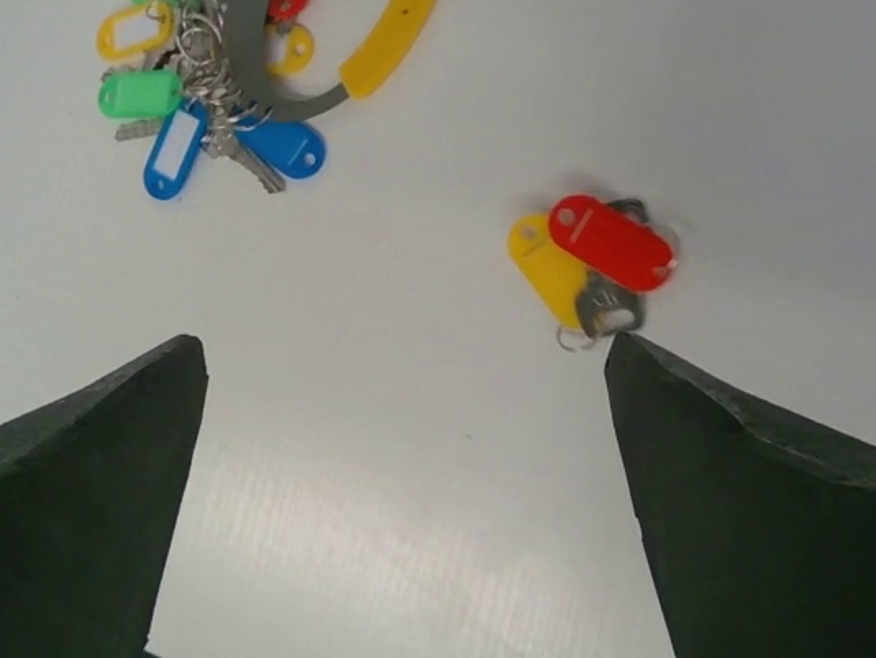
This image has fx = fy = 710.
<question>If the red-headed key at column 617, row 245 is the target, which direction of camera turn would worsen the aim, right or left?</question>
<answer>Left.</answer>
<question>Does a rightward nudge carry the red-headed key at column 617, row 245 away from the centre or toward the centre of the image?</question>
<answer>Away from the centre.</answer>
